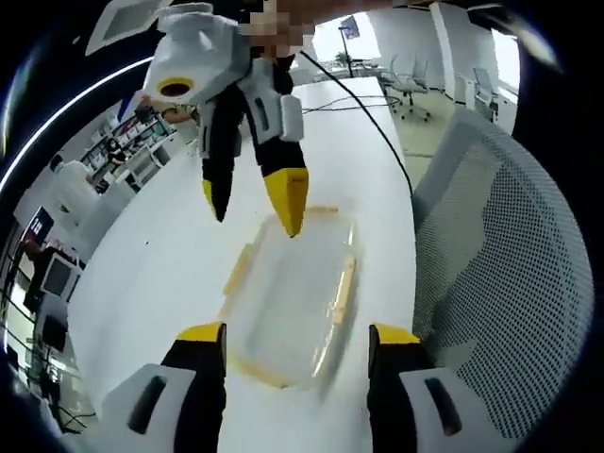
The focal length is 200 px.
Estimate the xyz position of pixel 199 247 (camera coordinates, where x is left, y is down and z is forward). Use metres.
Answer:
(0.188, 0.027, 0.347)

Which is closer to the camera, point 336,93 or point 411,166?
point 336,93

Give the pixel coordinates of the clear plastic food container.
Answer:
(291, 300)

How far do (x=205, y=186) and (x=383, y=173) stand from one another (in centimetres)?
31.5

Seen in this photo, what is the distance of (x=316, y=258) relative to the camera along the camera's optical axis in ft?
0.875

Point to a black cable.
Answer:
[377, 123]

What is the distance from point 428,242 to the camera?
25.2cm

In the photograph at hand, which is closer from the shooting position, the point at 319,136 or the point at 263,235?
the point at 263,235

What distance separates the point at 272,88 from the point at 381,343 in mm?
160

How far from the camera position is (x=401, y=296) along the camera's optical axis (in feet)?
0.656

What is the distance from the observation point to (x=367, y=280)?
8.90 inches

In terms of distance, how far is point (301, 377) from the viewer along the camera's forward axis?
0.558 feet

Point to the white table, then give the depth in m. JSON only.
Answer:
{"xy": [160, 255], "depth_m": 0.370}

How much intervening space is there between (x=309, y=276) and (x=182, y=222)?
35.4 centimetres

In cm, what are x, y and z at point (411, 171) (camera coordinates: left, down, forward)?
(-104.4, -57.8, 158.5)

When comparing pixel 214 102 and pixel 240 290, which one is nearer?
pixel 214 102

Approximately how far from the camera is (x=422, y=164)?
1603 mm

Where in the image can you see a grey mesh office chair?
[491, 274]

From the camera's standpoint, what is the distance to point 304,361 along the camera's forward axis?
0.182m

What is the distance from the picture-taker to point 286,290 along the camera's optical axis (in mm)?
247

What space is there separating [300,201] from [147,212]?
689 millimetres
